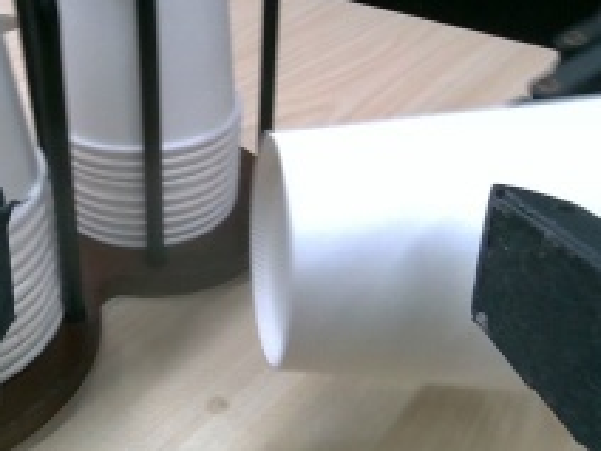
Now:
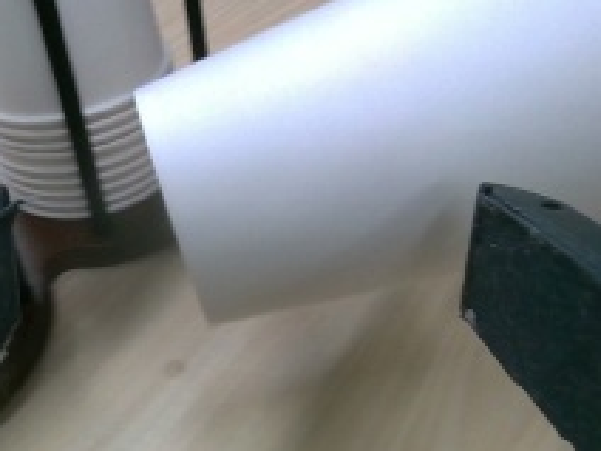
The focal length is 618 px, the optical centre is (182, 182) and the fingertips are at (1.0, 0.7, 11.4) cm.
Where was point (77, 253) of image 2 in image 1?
[130, 280]
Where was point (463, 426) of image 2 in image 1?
out of view
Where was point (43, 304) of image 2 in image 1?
[94, 326]
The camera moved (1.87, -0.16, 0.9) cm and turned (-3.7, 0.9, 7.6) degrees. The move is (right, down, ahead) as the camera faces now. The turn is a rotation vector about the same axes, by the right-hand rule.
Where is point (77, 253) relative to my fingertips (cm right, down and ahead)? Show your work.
In image 1: (130, 280)
Lens distortion: small
Without the rotation = (130, 280) rotated by (3.7, -0.9, -7.6) degrees = (131, 246)
Disparity in x = 131 - 77 = 54 px
Pixels from centre = 131 - 182 = -51 px
Depth = (focal length × move right - pixels from centre × move ahead) / disparity = (618 × 1.87 - (-51) × 0.9) / 54 = (1155.66 - (-45.9)) / 54 = 1201.56 / 54 = 22.3 cm
Right of the camera = (x - centre x) × depth / focal length = (77 - 182) × 22.3 / 618 = -3.8 cm
Down from the camera = (y - centre y) × depth / focal length = (253 - 182) × 22.3 / 618 = 2.6 cm
Offset = (right, down, depth) - fingertips = (-3.8, 2.6, 22.3) - (1.0, 0.7, 11.4) = (-4.8, 1.9, 10.9) cm
Between the fingers? no
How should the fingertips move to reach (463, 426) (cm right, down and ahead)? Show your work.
In image 1: out of view, so can't triangulate
Depth by eye ≈ 16.1 cm
Right of the camera = (x - centre x) × depth / focal length = (463 - 182) × 16.1 / 618 = 7.3 cm
Down from the camera = (y - centre y) × depth / focal length = (426 - 182) × 16.1 / 618 = 6.4 cm
Offset = (right, down, depth) - fingertips = (7.3, 6.4, 16.1) - (1.0, 0.7, 11.4) = (6.3, 5.7, 4.7) cm
Between the fingers? no
